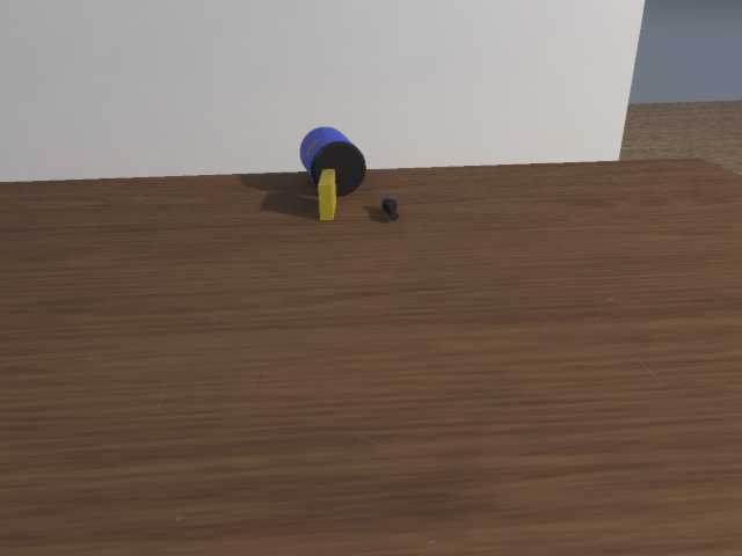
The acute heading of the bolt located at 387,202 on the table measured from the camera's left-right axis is 84°.
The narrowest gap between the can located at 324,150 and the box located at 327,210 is 17 mm.
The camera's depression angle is 25°.
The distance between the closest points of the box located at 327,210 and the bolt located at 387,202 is 58 mm.
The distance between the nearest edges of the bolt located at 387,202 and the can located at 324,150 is 71 mm.
